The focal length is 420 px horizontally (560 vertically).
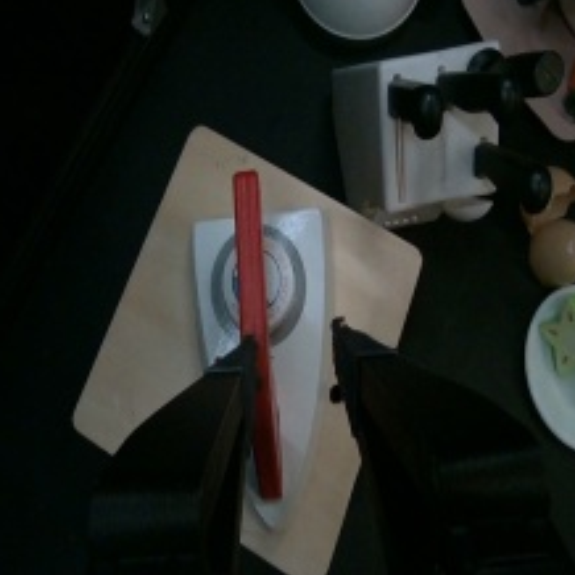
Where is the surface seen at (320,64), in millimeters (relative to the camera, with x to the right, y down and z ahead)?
(31, -157, 387)

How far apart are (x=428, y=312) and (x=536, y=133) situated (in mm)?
162

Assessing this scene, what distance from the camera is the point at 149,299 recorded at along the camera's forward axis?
0.725 feet

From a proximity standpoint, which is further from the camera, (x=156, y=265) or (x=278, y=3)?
(x=278, y=3)

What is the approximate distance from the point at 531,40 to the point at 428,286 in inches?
8.07

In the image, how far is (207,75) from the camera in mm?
390

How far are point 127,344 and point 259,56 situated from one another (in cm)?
26.1

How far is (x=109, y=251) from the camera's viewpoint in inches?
14.55

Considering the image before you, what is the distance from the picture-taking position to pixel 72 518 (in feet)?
1.118

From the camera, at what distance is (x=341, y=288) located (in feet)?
0.718

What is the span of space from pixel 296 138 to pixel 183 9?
5.97 inches

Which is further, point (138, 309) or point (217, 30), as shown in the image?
point (217, 30)

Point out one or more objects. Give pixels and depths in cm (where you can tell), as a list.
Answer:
- iron (257, 328)
- tan wooden board (162, 341): 21.7 cm

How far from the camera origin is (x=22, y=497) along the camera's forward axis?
0.345 metres

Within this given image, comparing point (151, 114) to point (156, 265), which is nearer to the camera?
point (156, 265)

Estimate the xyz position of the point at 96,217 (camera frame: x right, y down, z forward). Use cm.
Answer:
(-17.4, -4.8, 37.4)

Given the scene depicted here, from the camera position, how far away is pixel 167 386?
21.4 cm

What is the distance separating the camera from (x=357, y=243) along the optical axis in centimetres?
22.2
